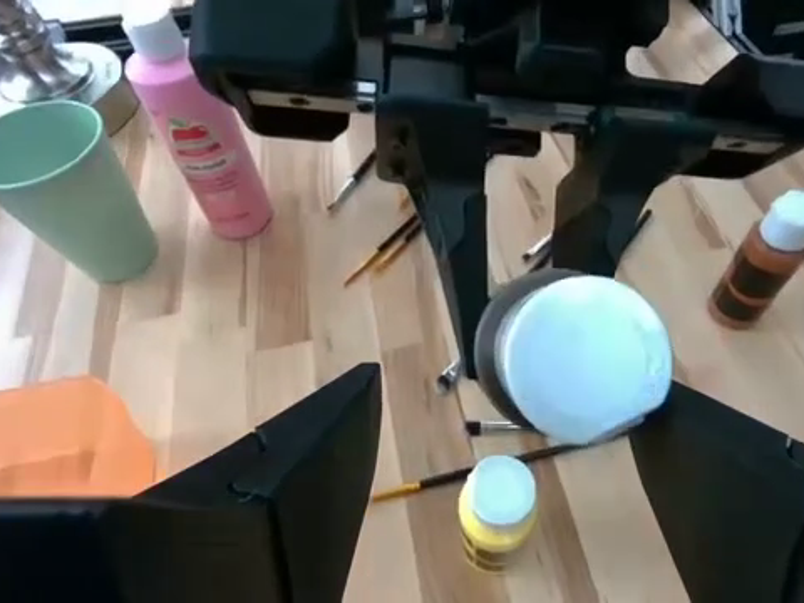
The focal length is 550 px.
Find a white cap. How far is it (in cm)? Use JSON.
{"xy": [798, 215], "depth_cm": 28.9}
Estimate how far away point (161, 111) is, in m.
0.327
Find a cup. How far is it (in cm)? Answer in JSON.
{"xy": [36, 158], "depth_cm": 36.2}
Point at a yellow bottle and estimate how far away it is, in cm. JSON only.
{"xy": [496, 501], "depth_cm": 20.7}
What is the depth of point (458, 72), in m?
0.151
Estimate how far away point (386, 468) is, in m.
0.317
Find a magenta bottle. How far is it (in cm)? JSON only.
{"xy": [195, 123], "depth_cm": 33.7}
